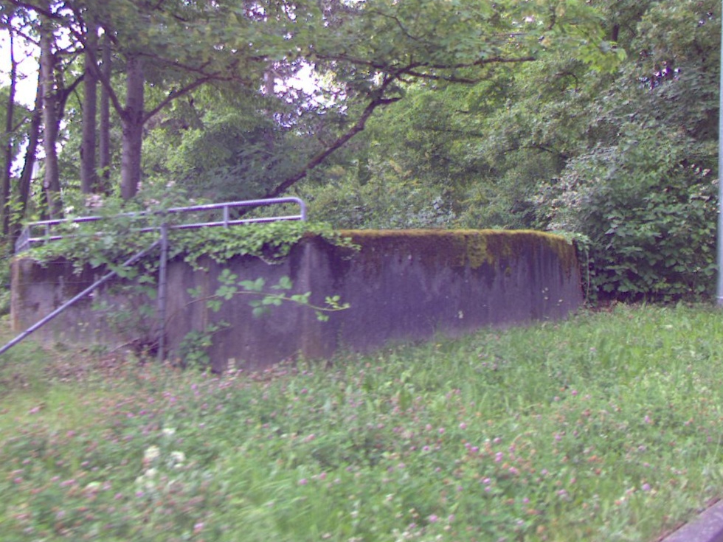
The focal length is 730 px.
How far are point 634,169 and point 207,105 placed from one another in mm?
13623

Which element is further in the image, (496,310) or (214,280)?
(496,310)

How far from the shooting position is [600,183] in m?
11.3

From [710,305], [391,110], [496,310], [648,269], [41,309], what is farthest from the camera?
[391,110]

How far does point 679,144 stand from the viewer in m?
11.1

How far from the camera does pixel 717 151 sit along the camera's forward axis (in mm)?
11109

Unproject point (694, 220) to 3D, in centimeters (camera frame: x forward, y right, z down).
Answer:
(1081, 438, -70)

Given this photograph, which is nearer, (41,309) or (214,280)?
(214,280)

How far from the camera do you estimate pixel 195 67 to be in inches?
361

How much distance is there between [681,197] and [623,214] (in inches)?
36.6

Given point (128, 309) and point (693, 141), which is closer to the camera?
point (128, 309)

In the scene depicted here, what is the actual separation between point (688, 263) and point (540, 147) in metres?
6.93

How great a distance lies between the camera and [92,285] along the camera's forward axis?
643 centimetres

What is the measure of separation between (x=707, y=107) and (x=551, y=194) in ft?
9.89

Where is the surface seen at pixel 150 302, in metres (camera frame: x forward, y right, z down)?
(5.84, -1.73, 0.26)

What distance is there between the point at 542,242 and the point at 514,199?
8580 millimetres

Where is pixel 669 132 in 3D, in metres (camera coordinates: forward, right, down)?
(11.53, 4.39, -1.98)

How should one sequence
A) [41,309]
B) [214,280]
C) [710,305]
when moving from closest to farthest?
[214,280], [41,309], [710,305]

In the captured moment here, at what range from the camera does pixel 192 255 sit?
20.0ft

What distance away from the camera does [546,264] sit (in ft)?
29.2

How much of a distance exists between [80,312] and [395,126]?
49.9 ft

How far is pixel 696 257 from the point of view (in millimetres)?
11303

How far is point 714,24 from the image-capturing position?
11.5 m
